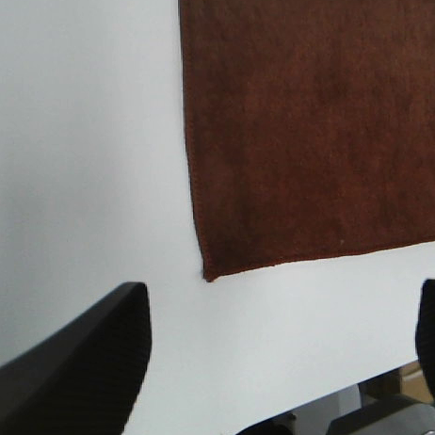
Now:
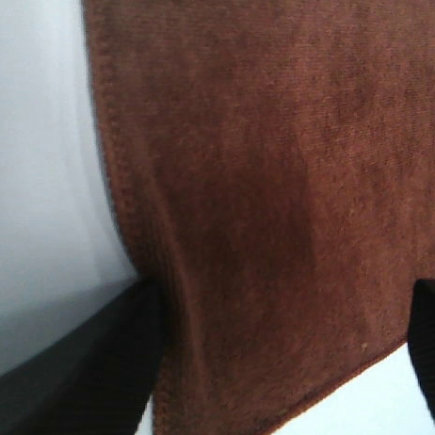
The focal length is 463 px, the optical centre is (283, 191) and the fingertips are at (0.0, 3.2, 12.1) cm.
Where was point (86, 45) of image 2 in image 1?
[182, 57]
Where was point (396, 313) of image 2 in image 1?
[368, 229]
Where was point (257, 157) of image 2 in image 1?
[266, 115]
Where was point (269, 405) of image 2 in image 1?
[272, 251]
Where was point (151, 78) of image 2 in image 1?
[210, 72]
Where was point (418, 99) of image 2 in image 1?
[384, 96]
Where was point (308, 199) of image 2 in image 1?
[298, 143]
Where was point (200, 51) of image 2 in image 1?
[234, 61]
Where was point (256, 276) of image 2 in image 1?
[264, 177]
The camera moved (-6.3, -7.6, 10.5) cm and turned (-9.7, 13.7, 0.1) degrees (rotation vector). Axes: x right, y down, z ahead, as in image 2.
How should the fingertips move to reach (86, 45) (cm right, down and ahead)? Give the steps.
Same point in image 1: (182, 57)
Lens distortion: small
Corrected for the turn = (182, 57) rotated by (9.7, -13.7, -0.1) degrees = (44, -50)
Shift in y = -50 − 45 = -95 px
Pixels from centre = -50 − 191 = -241 px
Depth = (focal length × move down − pixels from centre × move ahead) / shift = (463 × (-7.6) − (-241) × 10.5) / (-95) = (-3518.8 − (-2530.5)) / (-95) = -988.3 / (-95) = 10.4 cm
Right of the camera = (x − centre x) × depth / focal length = (86 − 283) × 10.4 / 463 = -4.4 cm
Down from the camera = (y − centre y) × depth / focal length = (45 − 191) × 10.4 / 463 = -3.3 cm
Offset = (right, down, depth) − fingertips = (-4.4, -3.3, 10.4) − (0.0, 3.2, 12.1) = (-4.4, -6.5, -1.7) cm
Between the fingers? no
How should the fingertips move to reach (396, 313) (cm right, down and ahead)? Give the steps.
Same point in image 1: (368, 229)
Lens distortion: small
Corrected for the turn = (368, 229) rotated by (9.7, -13.7, -0.1) degrees = (256, 150)
Shift in y = 150 − 313 = -163 px
Pixels from centre = 150 − 191 = -41 px
Depth = (focal length × move down − pixels from centre × move ahead) / shift = (463 × (-7.6) − (-41) × 10.5) / (-163) = (-3518.8 − (-430.5)) / (-163) = -3088.3 / (-163) = 18.9 cm
Right of the camera = (x − centre x) × depth / focal length = (396 − 283) × 18.9 / 463 = 4.6 cm
Down from the camera = (y − centre y) × depth / focal length = (313 − 191) × 18.9 / 463 = 5.0 cm
Offset = (right, down, depth) − fingertips = (4.6, 5.0, 18.9) − (0.0, 3.2, 12.1) = (4.6, 1.8, 6.8) cm
Between the fingers? no
